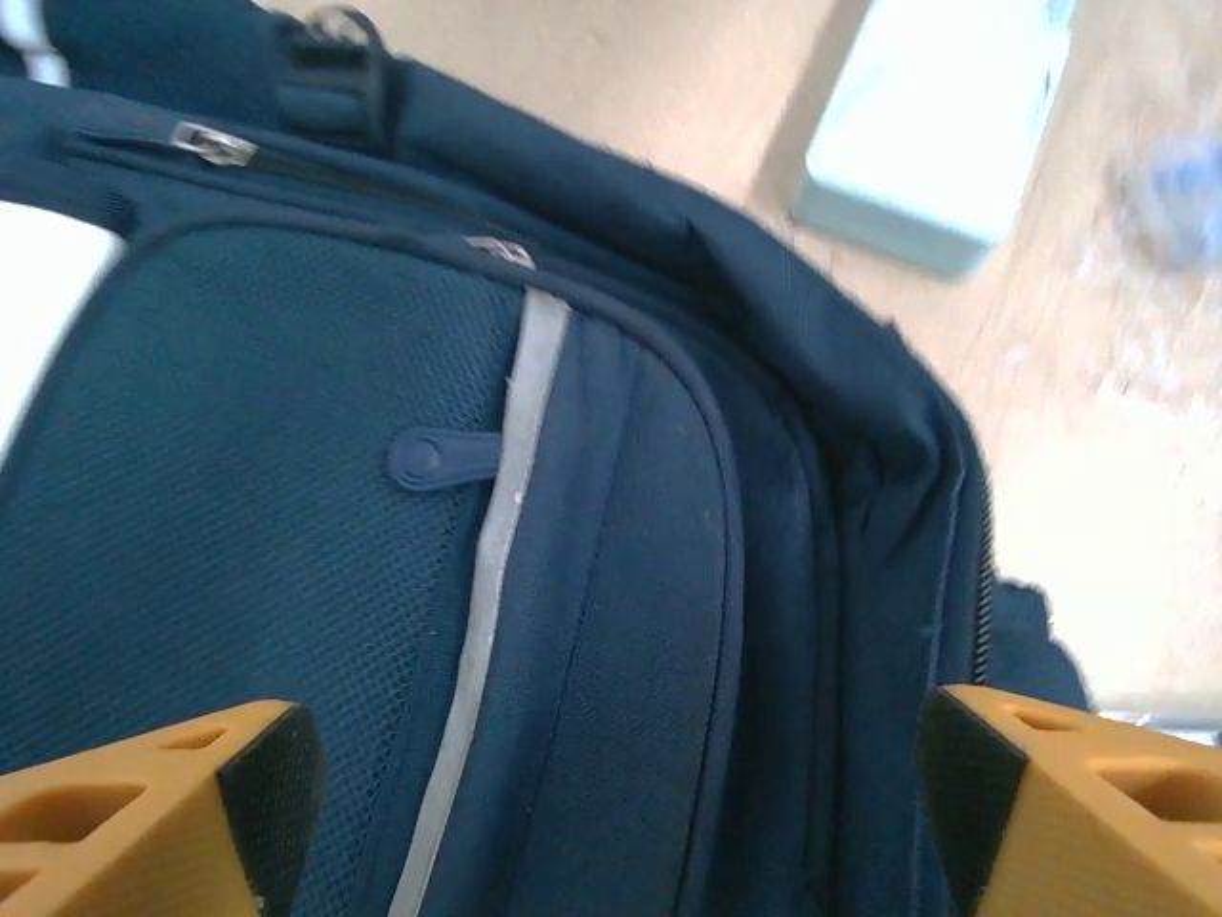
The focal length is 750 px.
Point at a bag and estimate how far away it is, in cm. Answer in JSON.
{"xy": [631, 575], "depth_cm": 14.8}
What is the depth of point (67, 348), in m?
0.16
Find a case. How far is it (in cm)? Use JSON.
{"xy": [936, 125], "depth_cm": 23.0}
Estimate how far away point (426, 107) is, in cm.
19.6
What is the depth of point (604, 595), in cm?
14.7
